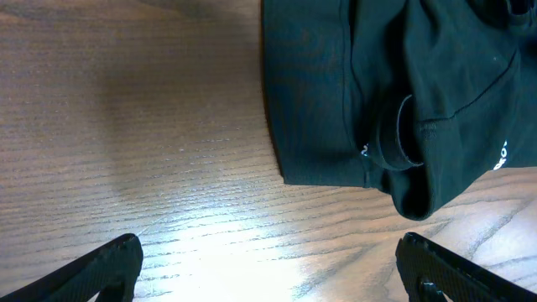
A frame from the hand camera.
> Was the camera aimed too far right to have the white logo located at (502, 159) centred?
no
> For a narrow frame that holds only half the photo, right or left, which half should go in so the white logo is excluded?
left
